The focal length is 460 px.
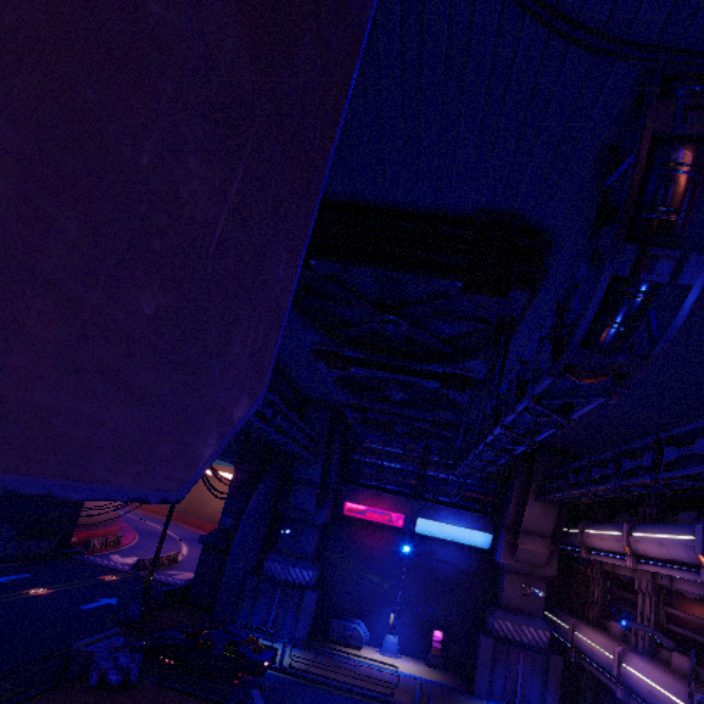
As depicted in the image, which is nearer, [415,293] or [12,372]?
[12,372]

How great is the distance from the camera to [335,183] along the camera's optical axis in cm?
811

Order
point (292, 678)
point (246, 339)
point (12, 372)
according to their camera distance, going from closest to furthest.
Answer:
point (12, 372)
point (246, 339)
point (292, 678)

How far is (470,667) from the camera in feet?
76.6

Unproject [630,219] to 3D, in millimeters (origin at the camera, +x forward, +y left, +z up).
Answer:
(5091, -3050, 1430)

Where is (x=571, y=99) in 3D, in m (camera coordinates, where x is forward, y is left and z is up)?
(5.69, -2.63, 2.98)

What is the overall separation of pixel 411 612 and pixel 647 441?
19.4 m

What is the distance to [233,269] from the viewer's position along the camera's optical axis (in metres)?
2.49

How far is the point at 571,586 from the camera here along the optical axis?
83.1 ft

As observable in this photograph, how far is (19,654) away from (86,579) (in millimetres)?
12415

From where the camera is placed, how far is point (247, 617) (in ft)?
78.3

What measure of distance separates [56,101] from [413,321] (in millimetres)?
9359

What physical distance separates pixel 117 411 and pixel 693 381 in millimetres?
14427

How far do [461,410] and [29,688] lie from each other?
1574 centimetres

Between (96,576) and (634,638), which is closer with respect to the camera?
(634,638)

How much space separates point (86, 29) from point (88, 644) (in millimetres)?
23789

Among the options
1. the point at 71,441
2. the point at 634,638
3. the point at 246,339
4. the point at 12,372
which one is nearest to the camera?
the point at 12,372

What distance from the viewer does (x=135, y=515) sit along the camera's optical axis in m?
65.0

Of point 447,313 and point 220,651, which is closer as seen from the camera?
point 447,313

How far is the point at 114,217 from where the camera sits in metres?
1.60

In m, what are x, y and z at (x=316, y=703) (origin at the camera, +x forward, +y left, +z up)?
(17.44, 1.40, -14.15)

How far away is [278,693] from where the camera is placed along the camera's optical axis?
693 inches

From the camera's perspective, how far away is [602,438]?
19477mm
